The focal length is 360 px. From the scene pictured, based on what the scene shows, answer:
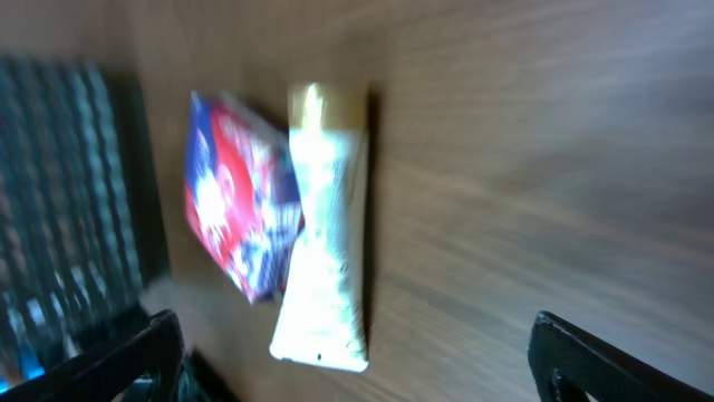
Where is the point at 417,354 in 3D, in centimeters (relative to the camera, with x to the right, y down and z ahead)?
(4.4, 10.5, 24.4)

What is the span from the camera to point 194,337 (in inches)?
22.36

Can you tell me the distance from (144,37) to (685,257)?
57.3 cm

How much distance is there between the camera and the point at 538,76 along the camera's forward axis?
0.161 meters

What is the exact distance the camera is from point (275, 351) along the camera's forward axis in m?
0.281

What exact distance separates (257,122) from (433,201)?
0.146 metres

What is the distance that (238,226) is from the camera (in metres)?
0.263

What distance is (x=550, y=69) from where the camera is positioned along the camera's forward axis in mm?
157

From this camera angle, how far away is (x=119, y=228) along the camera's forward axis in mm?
509

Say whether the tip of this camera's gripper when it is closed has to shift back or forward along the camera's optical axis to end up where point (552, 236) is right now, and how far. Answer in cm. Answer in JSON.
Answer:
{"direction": "forward", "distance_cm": 7.5}

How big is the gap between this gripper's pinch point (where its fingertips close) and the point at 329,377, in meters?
0.263

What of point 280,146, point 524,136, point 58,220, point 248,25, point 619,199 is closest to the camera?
point 619,199

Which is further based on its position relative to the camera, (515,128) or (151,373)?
(515,128)

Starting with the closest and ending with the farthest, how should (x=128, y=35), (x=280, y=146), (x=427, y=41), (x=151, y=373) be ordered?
(x=151, y=373)
(x=427, y=41)
(x=280, y=146)
(x=128, y=35)

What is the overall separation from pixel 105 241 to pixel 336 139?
1.488 ft

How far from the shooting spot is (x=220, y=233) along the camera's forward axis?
27.9 centimetres

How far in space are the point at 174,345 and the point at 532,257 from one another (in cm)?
16.0

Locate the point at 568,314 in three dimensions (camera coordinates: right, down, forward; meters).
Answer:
(0.103, 0.055, 0.171)

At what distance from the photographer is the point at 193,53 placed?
383 mm

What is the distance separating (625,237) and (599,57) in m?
0.075

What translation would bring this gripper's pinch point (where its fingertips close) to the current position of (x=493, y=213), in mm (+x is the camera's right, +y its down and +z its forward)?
(73, -27, 93)

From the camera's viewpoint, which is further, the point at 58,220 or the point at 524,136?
the point at 58,220

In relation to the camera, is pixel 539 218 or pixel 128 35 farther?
pixel 128 35

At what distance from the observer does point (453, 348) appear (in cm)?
22.3

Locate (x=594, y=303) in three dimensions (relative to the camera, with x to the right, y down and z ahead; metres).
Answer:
(0.109, 0.047, 0.163)

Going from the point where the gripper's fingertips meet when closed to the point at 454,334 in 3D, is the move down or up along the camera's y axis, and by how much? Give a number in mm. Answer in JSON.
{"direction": "down", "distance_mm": 48}

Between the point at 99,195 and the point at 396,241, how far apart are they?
44.7 centimetres
